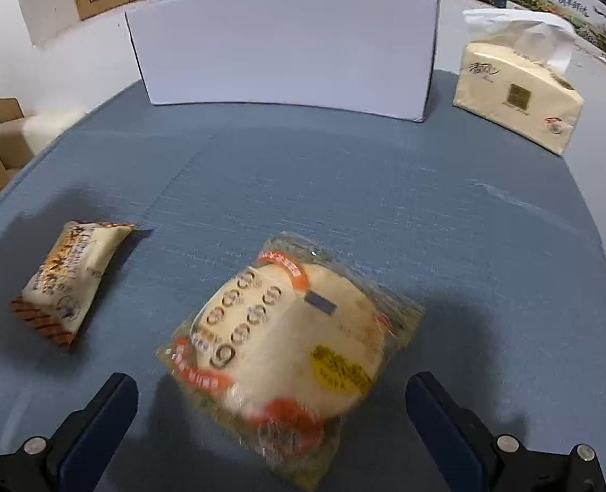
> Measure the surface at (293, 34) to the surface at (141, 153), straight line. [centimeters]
about 16.5 cm
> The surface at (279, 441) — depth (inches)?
about 3.7 in
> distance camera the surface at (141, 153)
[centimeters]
about 24.3 cm
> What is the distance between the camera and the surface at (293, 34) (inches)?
about 9.1 in
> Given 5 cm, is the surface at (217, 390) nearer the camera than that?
no
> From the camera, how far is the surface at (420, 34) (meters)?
about 0.206 m
